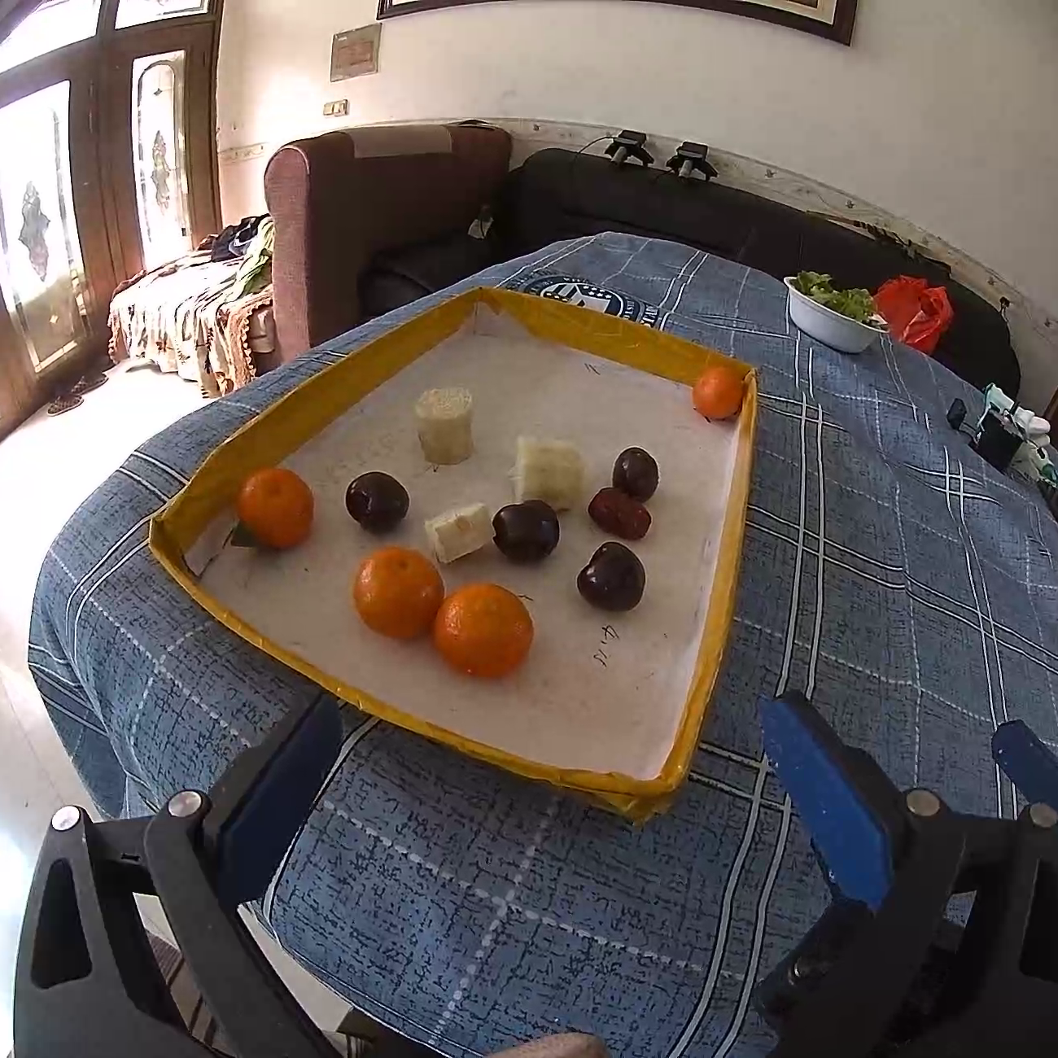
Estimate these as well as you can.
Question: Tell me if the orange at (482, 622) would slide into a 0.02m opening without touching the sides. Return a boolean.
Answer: false

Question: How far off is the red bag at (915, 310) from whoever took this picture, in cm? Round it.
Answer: about 84cm

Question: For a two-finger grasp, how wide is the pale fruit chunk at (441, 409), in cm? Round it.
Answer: about 3cm

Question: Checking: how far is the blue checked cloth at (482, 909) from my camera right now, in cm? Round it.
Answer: about 12cm

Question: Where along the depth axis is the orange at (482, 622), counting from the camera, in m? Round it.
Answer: about 0.17m

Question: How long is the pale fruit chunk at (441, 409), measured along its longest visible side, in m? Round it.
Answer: about 0.04m

